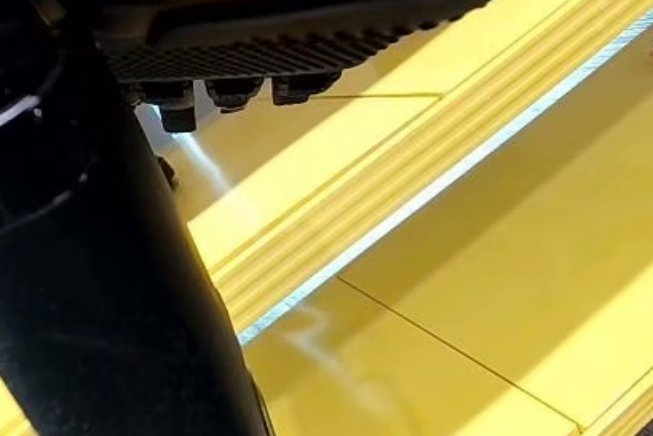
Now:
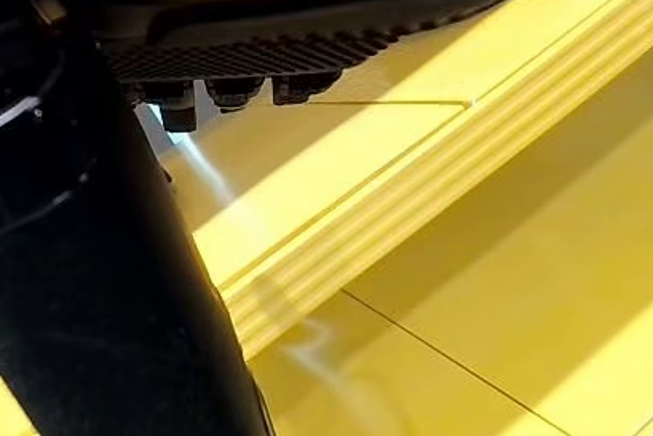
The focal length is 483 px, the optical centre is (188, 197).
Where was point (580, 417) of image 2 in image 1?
[560, 390]
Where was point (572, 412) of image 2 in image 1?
[554, 385]
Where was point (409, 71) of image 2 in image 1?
[395, 65]
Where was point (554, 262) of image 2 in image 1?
[540, 247]
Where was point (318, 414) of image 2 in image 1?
[315, 394]
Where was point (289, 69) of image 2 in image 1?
on the gripper
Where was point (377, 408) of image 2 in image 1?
[371, 387]
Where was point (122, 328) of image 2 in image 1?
on the gripper
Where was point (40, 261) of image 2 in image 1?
on the gripper
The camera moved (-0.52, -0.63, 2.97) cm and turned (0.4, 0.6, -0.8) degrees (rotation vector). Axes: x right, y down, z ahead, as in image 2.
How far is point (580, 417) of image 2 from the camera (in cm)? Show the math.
In image 1: (560, 390)
Lens distortion: small
Corrected for the turn = (560, 390) rotated by (-0.4, -0.6, 0.8) degrees = (550, 397)
Shift in x = 550 - 580 = -30 px
Pixels from centre = 550 - 188 = 362 px
Depth = (focal length × move right - pixels from centre × move ahead) / shift = (483 × (-0.52) - 362 × 2.97) / (-30) = (-251.16 - 1075.14) / (-30) = -1326.3 / (-30) = 44.2 cm
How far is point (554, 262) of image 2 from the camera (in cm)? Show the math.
In image 1: (540, 247)
Lens distortion: small
Corrected for the turn = (540, 247) rotated by (-0.4, -0.6, 0.8) degrees = (532, 255)
Shift in x = 532 - 554 = -22 px
Pixels from centre = 532 - 188 = 344 px
Depth = (focal length × move right - pixels from centre × move ahead) / shift = (483 × (-0.52) - 344 × 2.97) / (-22) = (-251.16 - 1021.68) / (-22) = -1272.84 / (-22) = 57.9 cm
